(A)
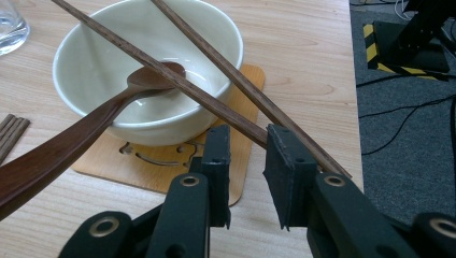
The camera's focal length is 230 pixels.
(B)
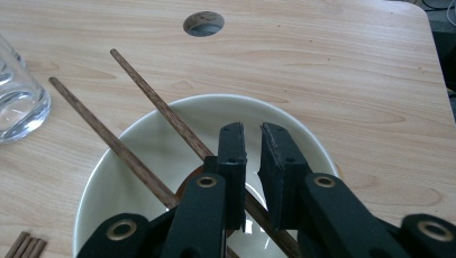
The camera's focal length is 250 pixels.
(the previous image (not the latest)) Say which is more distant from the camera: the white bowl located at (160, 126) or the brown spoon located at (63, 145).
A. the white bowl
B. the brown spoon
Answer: A
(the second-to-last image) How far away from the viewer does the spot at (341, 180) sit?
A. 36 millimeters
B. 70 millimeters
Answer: B
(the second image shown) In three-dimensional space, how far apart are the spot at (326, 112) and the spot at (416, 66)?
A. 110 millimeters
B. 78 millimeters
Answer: A
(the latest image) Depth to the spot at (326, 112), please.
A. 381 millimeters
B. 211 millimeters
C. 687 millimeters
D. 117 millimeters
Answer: B
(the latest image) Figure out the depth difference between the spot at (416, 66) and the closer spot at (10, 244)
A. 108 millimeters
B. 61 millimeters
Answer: B
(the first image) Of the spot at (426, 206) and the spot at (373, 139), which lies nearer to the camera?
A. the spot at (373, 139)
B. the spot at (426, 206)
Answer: B
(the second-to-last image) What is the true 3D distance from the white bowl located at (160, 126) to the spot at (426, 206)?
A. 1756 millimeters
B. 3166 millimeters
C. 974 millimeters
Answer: C
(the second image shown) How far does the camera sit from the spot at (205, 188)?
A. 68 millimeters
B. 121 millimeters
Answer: A
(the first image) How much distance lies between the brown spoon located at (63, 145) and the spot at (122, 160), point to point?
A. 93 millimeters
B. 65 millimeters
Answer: A
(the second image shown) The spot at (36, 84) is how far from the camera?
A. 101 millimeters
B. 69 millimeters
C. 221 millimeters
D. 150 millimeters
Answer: C
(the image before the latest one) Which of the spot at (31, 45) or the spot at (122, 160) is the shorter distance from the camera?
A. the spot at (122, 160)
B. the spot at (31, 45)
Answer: A
